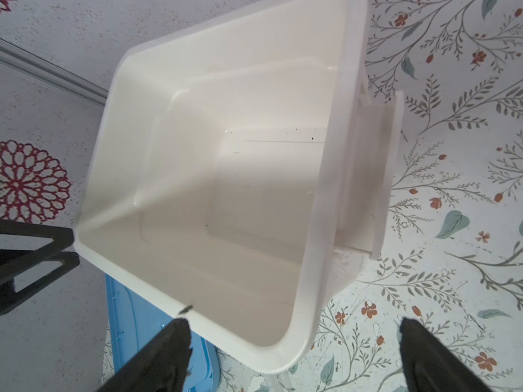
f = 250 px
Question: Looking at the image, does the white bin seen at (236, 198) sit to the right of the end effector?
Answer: Nope

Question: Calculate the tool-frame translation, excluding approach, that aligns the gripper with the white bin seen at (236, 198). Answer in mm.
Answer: 90 mm left, 105 mm down

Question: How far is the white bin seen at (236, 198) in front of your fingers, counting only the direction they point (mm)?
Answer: 298 mm

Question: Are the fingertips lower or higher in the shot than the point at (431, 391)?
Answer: Higher

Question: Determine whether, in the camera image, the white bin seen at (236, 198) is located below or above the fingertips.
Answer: Above

